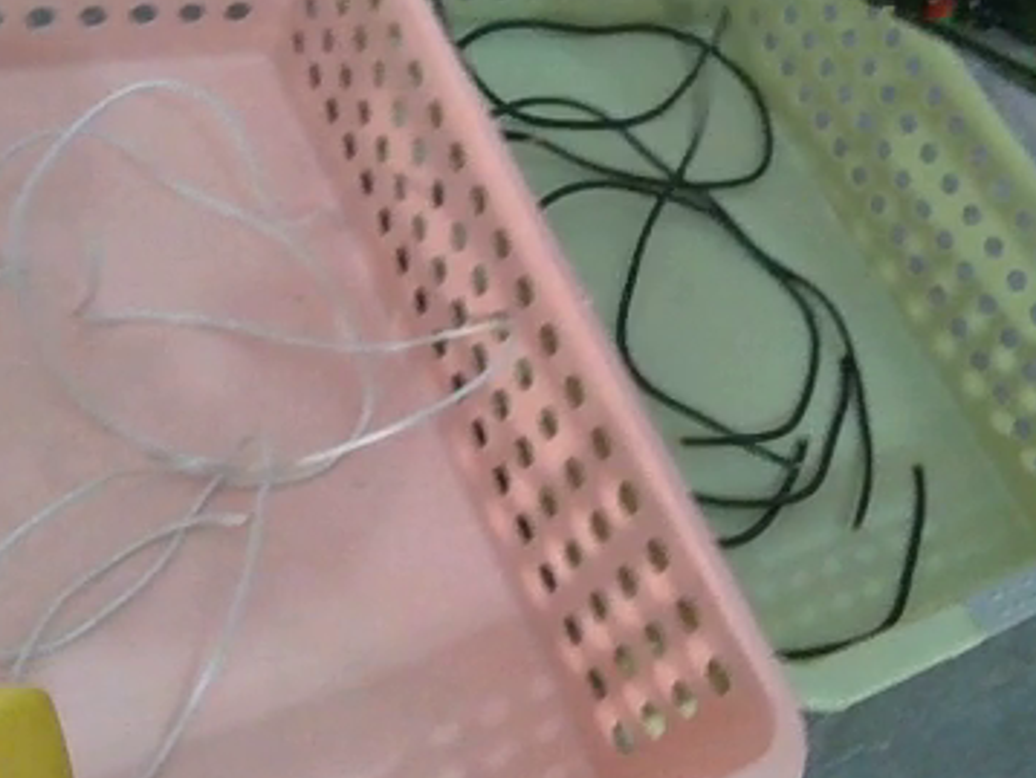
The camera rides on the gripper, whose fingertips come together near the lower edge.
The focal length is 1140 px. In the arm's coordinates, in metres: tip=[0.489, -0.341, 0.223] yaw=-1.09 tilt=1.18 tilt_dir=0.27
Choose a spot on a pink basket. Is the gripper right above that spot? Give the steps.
Pink basket: pixel (559, 496)
Spot straight below the gripper: below the image
Gap right in the image ≈ 0.056 m
Gap up in the image ≈ 0.115 m
Image right, in the arm's axes = (cos(yaw), sin(yaw)) = (cos(-1.09), sin(-1.09)) = (0.462, -0.887)
Image up, in the arm's axes = (-sin(yaw), cos(yaw)) = (0.887, 0.462)
Move = gap right · image right + gap up · image up = 0.056 · (0.462, -0.887) + 0.115 · (0.887, 0.462) = (0.128, 0.003) m
Target = tip + move = (0.489, -0.341) + (0.128, 0.003) = (0.617, -0.338) m
Length of the move = √(0.128² + 0.003²) = 0.128 m
Lined up (within 0.02 m)? 0.128 ≥ 0.02, so no
